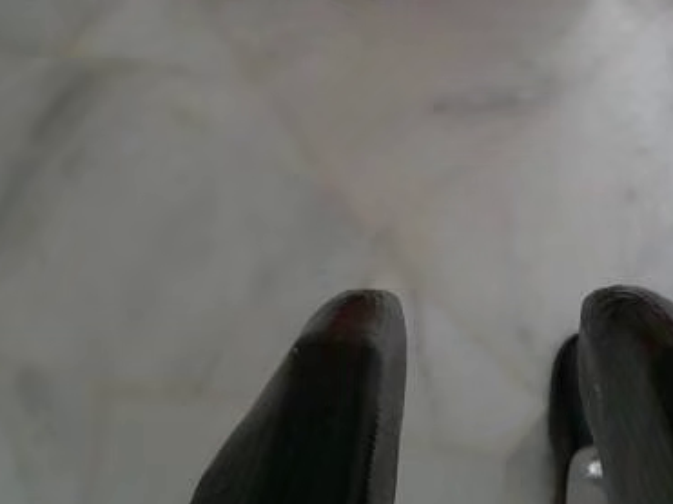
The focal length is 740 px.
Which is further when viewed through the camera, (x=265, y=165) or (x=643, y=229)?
(x=265, y=165)

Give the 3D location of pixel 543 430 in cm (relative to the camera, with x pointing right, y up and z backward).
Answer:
(17.8, -15.4, -61.7)

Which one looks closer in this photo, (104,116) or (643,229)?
(643,229)

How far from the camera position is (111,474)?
2.395 feet

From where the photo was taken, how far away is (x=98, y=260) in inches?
32.12

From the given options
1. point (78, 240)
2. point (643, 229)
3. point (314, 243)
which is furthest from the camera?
point (78, 240)

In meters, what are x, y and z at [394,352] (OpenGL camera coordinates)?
(0.007, -0.011, -0.081)

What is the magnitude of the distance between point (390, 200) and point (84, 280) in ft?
1.130

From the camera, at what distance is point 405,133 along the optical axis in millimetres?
692

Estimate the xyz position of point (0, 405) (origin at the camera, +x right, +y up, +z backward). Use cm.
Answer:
(-33.0, -15.3, -78.6)

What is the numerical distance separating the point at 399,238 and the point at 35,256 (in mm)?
414

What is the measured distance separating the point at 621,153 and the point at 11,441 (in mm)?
641

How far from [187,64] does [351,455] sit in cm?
80.8

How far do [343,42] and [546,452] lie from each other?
438mm

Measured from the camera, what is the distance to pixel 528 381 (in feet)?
2.056

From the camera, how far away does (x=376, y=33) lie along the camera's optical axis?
726 millimetres

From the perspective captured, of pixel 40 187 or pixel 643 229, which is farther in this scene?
pixel 40 187

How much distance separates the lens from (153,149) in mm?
822

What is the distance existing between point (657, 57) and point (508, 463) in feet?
1.247

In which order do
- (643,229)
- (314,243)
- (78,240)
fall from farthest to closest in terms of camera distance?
(78,240)
(314,243)
(643,229)

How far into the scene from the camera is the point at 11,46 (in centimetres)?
89.1

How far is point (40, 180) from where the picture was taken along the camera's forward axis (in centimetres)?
86.5

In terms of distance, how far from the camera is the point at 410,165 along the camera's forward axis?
685 mm
